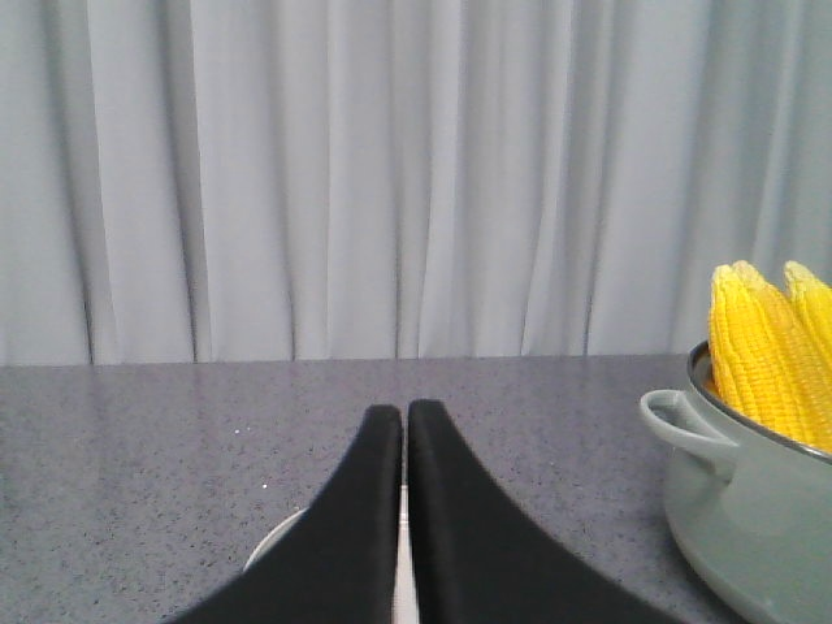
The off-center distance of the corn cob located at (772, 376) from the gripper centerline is 23 centimeters right.
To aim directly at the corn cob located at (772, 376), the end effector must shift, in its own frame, down.
